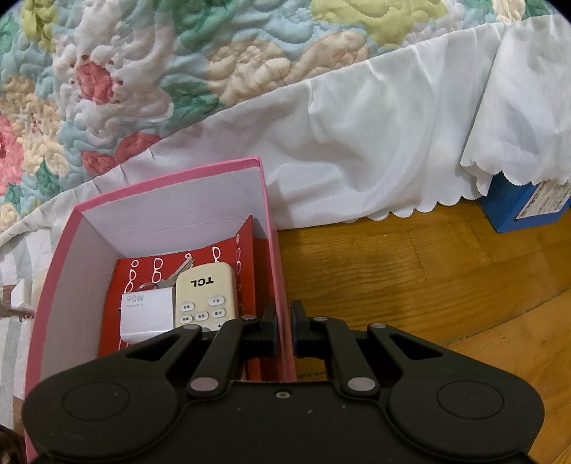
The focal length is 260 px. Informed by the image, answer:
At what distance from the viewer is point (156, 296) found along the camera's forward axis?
222 mm

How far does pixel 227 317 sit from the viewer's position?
8.09 inches

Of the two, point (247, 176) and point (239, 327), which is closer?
point (239, 327)

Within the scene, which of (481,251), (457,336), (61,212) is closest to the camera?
(457,336)

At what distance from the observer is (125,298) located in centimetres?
22.5

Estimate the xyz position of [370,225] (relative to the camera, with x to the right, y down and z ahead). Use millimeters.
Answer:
(106, -27, 306)

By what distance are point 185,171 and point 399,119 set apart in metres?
0.198

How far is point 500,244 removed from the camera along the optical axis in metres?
0.263

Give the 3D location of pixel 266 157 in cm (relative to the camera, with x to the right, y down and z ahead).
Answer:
(-1.6, -9.4, 26.8)

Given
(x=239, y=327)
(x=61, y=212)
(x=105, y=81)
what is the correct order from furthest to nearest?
(x=61, y=212), (x=105, y=81), (x=239, y=327)

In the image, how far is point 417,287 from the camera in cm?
25.4

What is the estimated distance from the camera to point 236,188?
23.7 centimetres

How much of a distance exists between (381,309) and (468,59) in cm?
28.5

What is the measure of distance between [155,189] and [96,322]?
160 mm

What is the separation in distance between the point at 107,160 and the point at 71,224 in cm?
7.9

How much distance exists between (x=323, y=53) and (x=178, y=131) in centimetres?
14.6

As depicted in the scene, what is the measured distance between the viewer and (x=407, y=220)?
303 mm

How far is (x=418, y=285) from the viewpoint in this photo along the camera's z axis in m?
0.255

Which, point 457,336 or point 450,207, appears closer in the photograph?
point 457,336

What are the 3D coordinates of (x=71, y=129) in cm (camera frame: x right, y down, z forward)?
(-21.3, -11.9, 18.6)

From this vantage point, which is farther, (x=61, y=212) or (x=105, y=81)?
(x=61, y=212)

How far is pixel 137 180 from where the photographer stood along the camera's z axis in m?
0.255

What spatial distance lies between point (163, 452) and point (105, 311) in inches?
11.13
